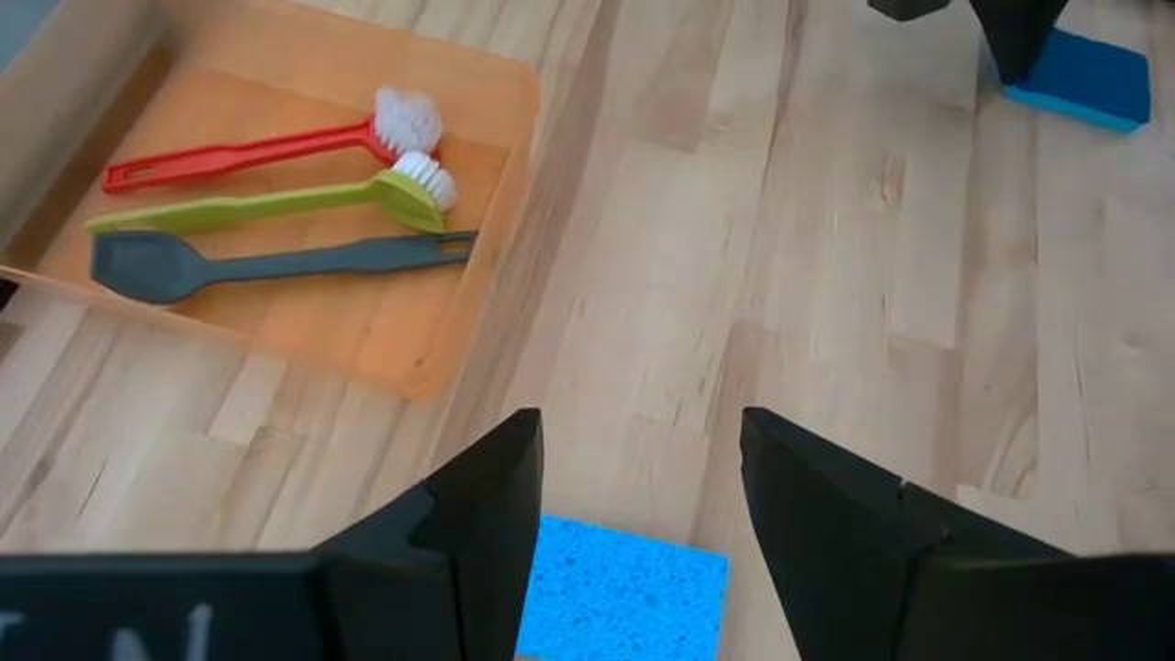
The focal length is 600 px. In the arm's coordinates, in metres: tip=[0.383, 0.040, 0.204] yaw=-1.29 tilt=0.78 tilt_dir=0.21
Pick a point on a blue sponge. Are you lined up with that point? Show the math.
Blue sponge: pixel (626, 593)
Spot straight below the gripper: (586, 544)
Offset right in the picture ≈ 0.020 m
Offset up in the picture ≈ -0.022 m
Picture right, in the arm's axes = (cos(yaw), sin(yaw)) = (cos(-1.29), sin(-1.29)) = (0.277, -0.961)
Picture up, in the arm's axes = (-sin(yaw), cos(yaw)) = (0.961, 0.277)
Move = offset right × picture right + offset up × picture up = 0.020 × (0.277, -0.961) + (-0.022) × (0.961, 0.277) = (-0.016, -0.025) m
Goal = tip + move = (0.383, 0.040) + (-0.016, -0.025) = (0.367, 0.015) m
Length of the move = √((-0.016)² + (-0.025)²) = 0.030 m
Lined up (within 0.02 m)? 0.030 ≥ 0.02, so no
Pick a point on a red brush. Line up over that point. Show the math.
Red brush: pixel (401, 129)
Spot straight below the gripper: (586, 544)
Offset right in the picture ≈ -0.108 m
Offset up in the picture ≈ 0.215 m
Picture right, in the arm's axes = (cos(yaw), sin(yaw)) = (cos(-1.29), sin(-1.29)) = (0.277, -0.961)
Picture up, in the arm's axes = (-sin(yaw), cos(yaw)) = (0.961, 0.277)
Move = offset right × picture right + offset up × picture up = -0.108 × (0.277, -0.961) + 0.215 × (0.961, 0.277) = (0.177, 0.163) m
Goal = tip + move = (0.383, 0.040) + (0.177, 0.163) = (0.560, 0.203) m
Length of the move = √(0.177² + 0.163²) = 0.241 m
Lined up before moving (within 0.02 m)? 0.241 ≥ 0.02, so no
